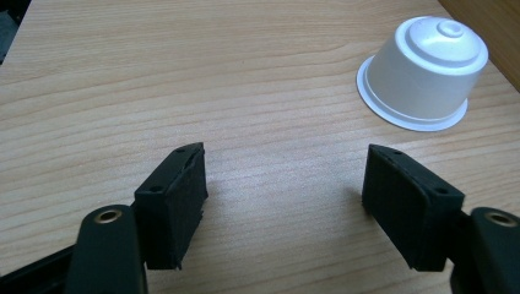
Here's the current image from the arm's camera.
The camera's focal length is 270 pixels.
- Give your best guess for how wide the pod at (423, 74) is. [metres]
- about 0.042 m
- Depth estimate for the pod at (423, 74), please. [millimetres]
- about 109 mm
